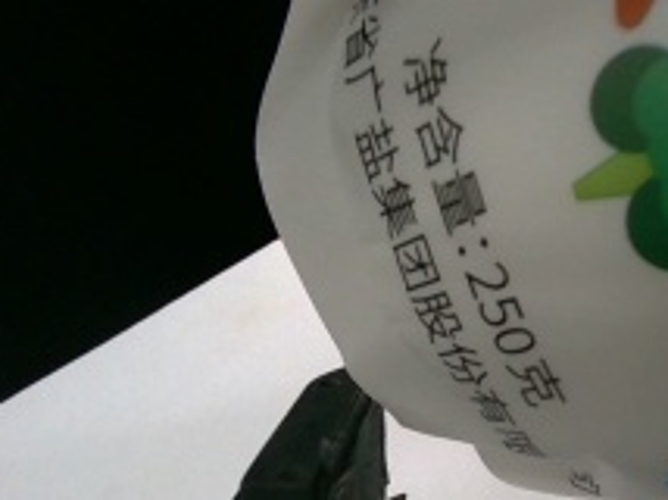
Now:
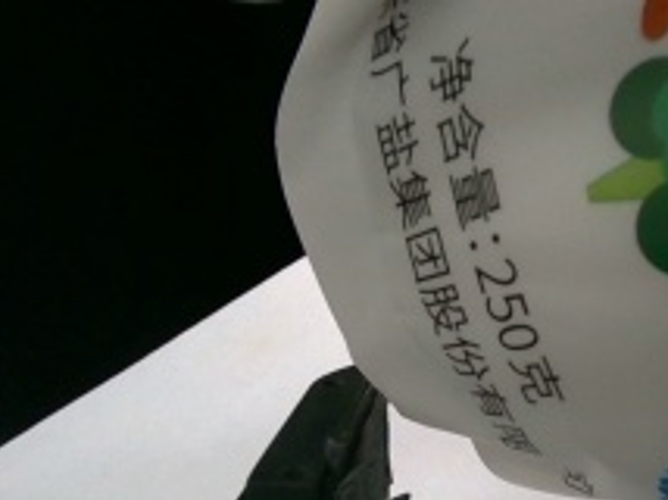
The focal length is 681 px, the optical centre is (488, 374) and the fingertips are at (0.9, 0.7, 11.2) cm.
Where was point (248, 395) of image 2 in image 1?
[237, 362]
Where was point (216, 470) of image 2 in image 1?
[207, 436]
